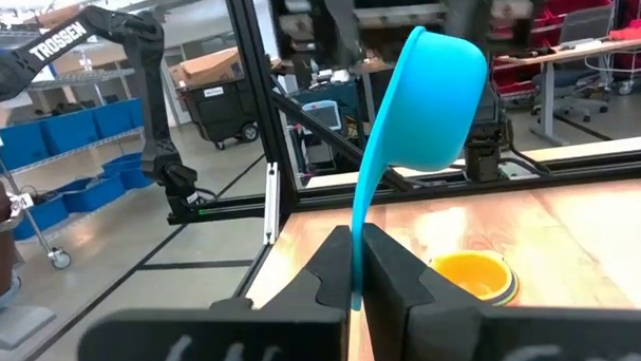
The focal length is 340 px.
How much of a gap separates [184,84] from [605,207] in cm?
391.1

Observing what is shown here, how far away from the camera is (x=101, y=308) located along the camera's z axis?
1.882 m

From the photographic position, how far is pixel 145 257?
7.825ft

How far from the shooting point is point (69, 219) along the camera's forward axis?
8.922 ft

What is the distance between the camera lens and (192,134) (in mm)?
5033

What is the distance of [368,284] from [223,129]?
3.973m

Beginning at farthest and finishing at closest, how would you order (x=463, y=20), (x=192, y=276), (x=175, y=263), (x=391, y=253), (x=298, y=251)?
1. (x=175, y=263)
2. (x=192, y=276)
3. (x=298, y=251)
4. (x=463, y=20)
5. (x=391, y=253)

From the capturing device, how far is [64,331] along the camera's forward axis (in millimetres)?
1748

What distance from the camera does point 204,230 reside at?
2.614 meters

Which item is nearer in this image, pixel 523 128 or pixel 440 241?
pixel 440 241

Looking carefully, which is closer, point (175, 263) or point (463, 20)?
point (463, 20)

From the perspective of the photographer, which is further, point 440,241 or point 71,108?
point 71,108

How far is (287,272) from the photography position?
488mm

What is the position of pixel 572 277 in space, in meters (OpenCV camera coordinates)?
(0.272, 0.104, 0.369)

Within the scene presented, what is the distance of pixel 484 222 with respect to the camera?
505 millimetres

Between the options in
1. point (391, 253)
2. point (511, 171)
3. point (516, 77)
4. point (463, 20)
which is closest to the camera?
point (391, 253)

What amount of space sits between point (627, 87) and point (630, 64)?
0.291 meters

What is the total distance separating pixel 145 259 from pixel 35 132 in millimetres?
1331

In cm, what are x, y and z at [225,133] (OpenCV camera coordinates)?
(-107.6, -53.2, 387.0)

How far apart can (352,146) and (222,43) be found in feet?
15.242

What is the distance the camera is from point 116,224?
10.309 feet

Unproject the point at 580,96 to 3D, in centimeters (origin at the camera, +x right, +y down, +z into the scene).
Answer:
(266.8, -86.2, 352.6)

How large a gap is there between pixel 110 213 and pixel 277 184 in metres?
3.528
